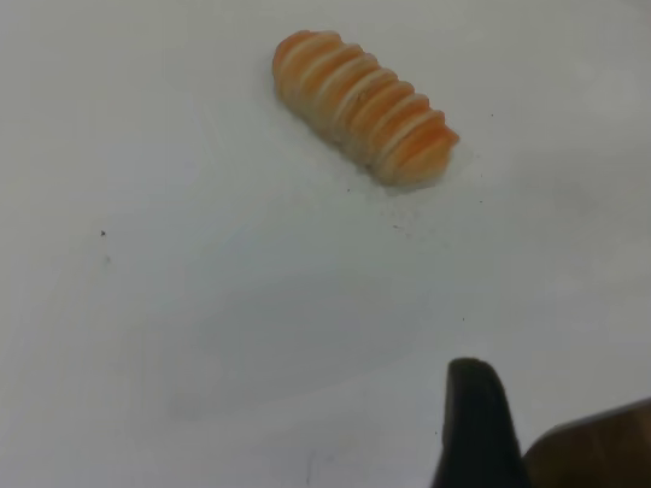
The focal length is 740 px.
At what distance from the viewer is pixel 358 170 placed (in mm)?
449

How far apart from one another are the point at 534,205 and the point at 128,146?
0.820ft

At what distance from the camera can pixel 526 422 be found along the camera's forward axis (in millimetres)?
364

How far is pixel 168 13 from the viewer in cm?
51.0

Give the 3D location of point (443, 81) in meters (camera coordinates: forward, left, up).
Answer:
(0.482, -0.077, 0.107)

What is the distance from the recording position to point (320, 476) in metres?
0.358

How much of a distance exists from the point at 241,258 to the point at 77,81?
0.173 m

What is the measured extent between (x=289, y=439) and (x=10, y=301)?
7.00 inches

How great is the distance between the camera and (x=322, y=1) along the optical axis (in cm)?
51.6

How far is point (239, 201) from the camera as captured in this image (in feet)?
1.453

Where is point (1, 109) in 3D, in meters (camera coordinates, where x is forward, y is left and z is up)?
(0.481, 0.206, 0.086)

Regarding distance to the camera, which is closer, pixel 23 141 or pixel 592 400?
pixel 592 400

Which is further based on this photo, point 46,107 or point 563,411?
point 46,107

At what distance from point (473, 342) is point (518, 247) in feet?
0.216

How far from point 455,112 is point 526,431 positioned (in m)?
0.207

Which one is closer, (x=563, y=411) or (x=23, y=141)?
(x=563, y=411)

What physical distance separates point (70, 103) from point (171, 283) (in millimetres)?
150

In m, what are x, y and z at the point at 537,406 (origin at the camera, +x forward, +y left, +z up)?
(0.368, -0.106, -0.081)

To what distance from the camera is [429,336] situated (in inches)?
15.41

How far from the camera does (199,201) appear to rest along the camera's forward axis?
0.444 m

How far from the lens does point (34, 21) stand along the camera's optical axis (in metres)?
0.515
